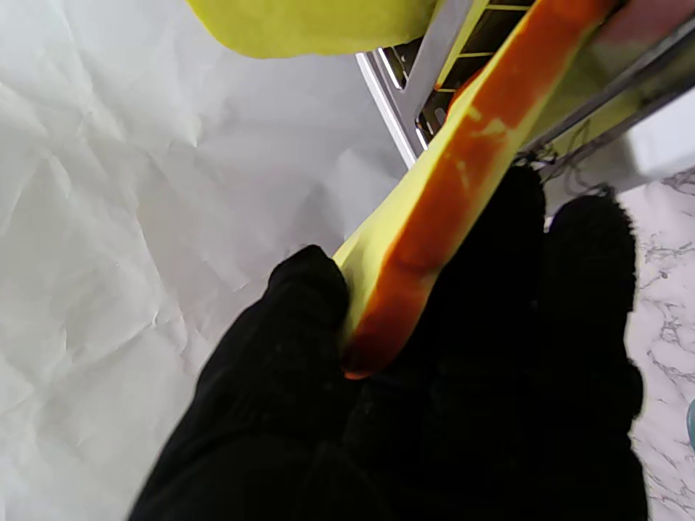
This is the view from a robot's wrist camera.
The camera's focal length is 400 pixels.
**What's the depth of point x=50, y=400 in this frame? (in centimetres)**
I'd estimate 59.5 cm.

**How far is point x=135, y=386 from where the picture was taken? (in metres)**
Estimated at 0.630 m.

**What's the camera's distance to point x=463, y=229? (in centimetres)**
It's about 8.8 cm away.

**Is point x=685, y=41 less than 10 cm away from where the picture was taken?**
Yes.

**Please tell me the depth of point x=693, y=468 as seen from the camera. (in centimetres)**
I'd estimate 36.5 cm.

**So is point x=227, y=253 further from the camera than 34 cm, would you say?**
Yes.

